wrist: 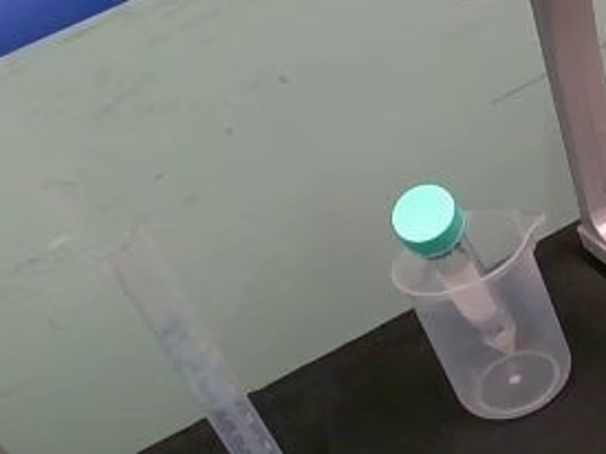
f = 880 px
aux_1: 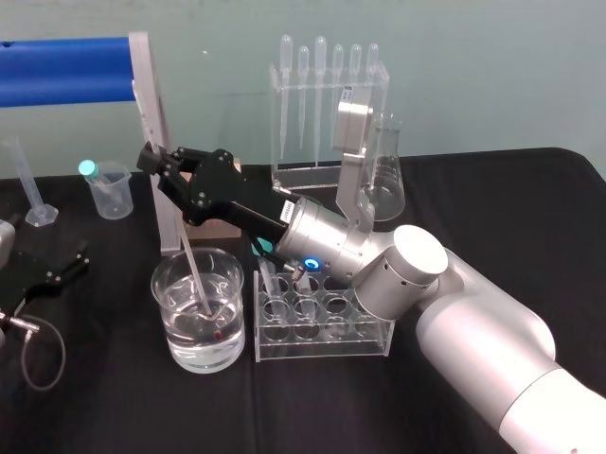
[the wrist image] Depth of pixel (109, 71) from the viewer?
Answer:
65.9 cm.
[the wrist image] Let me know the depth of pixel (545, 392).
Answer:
35.0 cm.
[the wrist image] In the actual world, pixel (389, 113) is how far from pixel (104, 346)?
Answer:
30.0 cm.
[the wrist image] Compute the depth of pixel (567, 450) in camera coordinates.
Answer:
32.7 cm.
